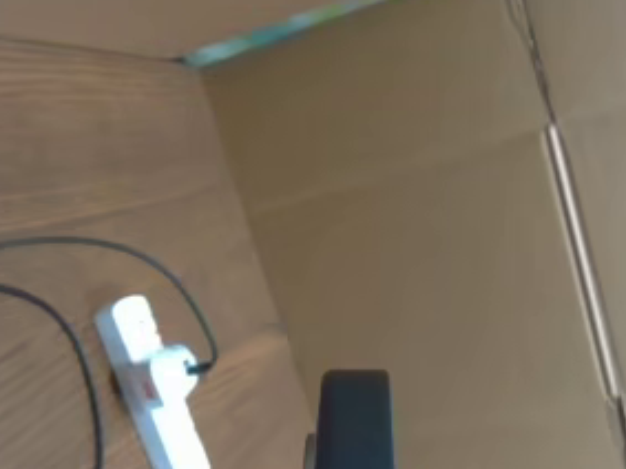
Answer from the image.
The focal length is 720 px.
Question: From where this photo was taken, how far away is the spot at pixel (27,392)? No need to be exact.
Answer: About 23in.

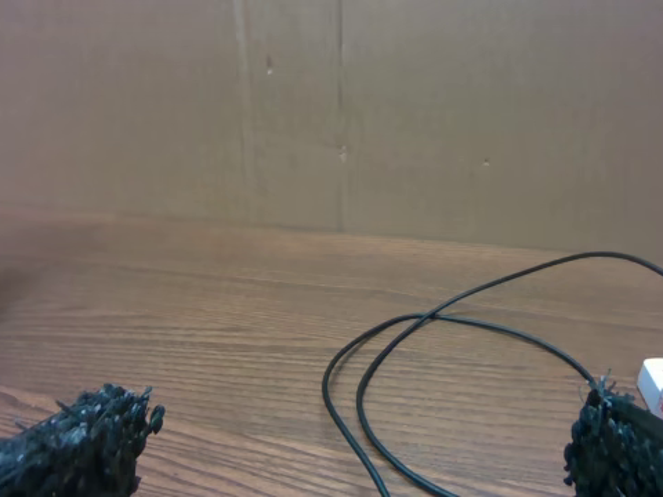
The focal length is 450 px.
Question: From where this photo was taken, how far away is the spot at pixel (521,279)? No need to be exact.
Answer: About 21in.

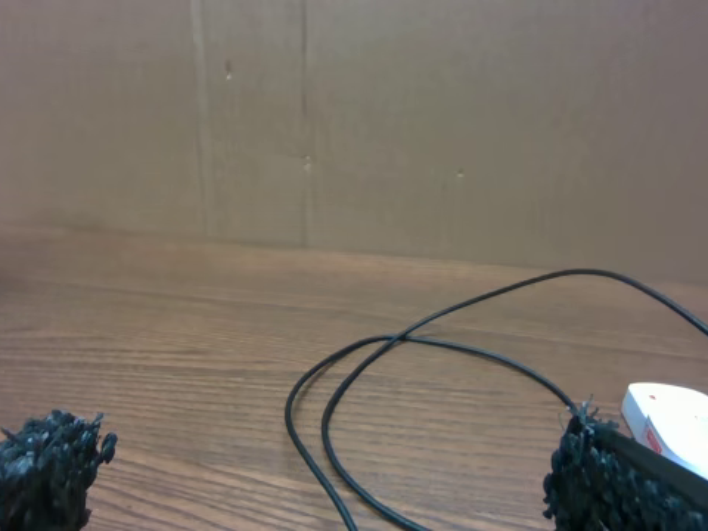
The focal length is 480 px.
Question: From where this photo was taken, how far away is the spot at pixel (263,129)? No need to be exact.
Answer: About 24in.

